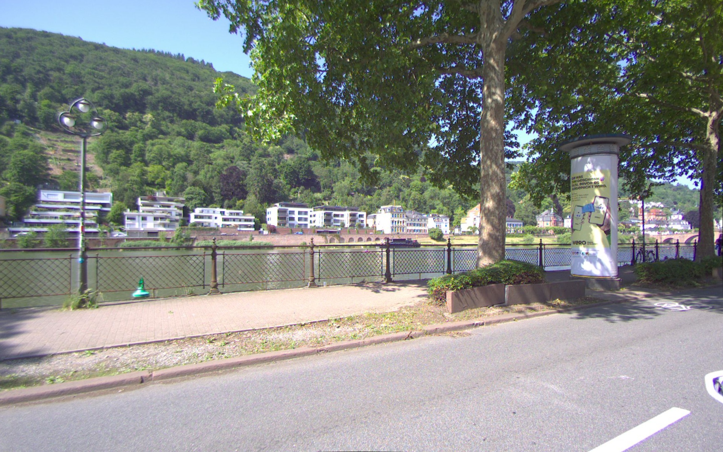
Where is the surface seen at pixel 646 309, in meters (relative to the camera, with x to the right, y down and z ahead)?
(5.96, 1.63, 7.83)

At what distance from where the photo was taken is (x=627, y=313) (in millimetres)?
7366

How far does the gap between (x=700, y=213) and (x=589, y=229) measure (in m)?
9.15

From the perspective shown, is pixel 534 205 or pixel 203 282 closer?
pixel 203 282

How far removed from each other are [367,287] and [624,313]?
566cm

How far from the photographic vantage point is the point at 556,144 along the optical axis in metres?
11.6

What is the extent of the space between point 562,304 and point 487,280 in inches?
74.2

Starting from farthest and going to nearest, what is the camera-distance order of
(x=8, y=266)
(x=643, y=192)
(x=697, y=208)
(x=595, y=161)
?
(x=643, y=192)
(x=697, y=208)
(x=595, y=161)
(x=8, y=266)

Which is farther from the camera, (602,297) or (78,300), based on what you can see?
(602,297)

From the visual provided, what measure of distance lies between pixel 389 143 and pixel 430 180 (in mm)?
9865

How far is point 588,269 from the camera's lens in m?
10.8

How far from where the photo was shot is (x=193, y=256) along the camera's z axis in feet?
28.4

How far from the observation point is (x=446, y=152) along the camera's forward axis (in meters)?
17.0

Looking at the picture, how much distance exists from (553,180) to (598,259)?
9.44 meters

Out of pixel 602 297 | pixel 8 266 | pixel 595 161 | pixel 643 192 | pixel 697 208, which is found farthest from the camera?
pixel 643 192

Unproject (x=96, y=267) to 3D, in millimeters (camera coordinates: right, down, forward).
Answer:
(-5550, 774, 7671)

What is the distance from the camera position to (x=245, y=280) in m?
9.16

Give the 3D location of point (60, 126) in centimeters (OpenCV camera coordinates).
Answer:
(-575, -186, 701)

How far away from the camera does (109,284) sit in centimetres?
778

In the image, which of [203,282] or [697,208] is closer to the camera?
[203,282]

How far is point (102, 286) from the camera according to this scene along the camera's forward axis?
7.64m

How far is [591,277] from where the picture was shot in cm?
1076

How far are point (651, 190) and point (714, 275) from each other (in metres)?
8.59
